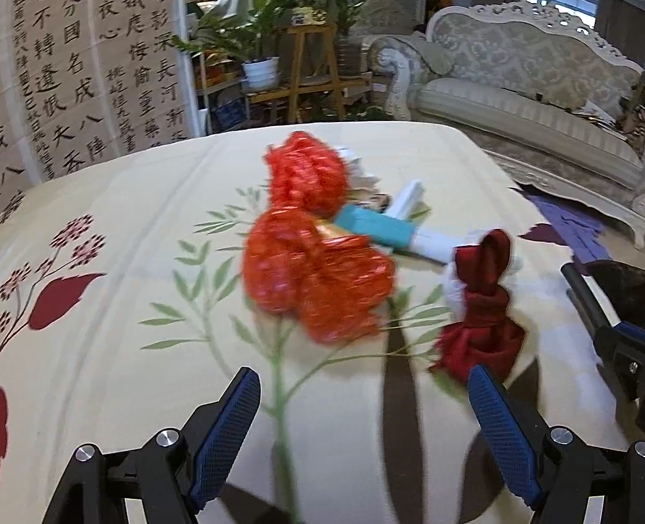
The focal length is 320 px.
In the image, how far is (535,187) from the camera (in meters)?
1.46

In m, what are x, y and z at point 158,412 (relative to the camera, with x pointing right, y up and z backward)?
(-0.082, -0.069, -0.129)

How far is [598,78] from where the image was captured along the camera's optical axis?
1.21 m

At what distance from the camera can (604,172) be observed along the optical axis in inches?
42.12

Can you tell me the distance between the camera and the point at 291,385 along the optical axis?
0.454ft

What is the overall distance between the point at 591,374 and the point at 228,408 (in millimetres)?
177

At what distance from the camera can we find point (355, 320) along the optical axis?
143mm

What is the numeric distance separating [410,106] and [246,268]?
1.72m

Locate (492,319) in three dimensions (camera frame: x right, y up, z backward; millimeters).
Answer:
(72, -24, -122)

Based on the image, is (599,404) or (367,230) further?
(367,230)

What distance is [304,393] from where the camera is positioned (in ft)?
0.44

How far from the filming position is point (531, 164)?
1329mm

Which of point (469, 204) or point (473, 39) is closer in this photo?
point (469, 204)

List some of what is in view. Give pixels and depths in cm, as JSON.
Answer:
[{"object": "floral tablecloth", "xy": [97, 230], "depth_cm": 25.4}, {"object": "dark red knotted bag", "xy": [485, 324], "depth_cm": 12.4}, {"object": "teal box", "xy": [380, 230], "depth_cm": 19.6}, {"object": "white tube", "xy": [407, 198], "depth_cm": 22.2}]

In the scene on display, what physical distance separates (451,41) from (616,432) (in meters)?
2.38

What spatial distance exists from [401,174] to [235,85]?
1.46 meters

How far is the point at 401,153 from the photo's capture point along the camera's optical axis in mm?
318

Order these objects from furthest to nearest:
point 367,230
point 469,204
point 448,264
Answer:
point 469,204
point 367,230
point 448,264
